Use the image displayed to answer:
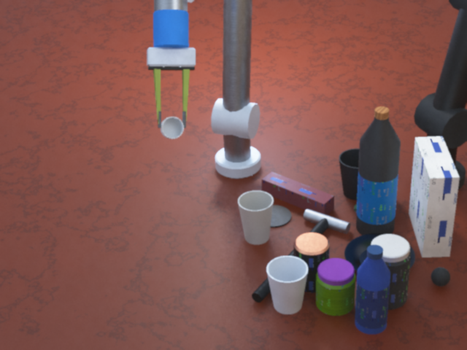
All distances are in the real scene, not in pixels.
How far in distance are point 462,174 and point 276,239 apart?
502 millimetres

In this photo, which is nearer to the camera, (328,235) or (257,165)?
(328,235)

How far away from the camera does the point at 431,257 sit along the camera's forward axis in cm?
181.1

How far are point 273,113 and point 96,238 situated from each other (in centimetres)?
71.5

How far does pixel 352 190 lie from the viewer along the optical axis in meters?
1.990

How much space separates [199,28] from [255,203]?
121.2 centimetres

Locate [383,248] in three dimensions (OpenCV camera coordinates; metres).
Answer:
(0.296, 0.145, 1.625)

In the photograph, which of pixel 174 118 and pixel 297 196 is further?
pixel 297 196

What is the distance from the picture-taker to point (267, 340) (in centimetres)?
162.4

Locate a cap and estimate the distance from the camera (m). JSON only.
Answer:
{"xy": [171, 127], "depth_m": 1.723}

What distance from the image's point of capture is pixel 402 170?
2108 millimetres

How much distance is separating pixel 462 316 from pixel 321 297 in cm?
28.5

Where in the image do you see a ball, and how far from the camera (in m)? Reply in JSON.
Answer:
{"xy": [440, 276], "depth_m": 1.708}

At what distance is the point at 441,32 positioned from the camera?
280.5cm

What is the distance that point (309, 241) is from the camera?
170.2 cm

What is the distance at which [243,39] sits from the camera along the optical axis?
1963mm

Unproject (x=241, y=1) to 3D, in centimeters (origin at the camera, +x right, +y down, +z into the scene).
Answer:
(2.0, -40.6, 192.6)

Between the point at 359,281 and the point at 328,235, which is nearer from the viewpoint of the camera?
the point at 359,281

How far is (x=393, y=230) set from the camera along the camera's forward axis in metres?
1.896
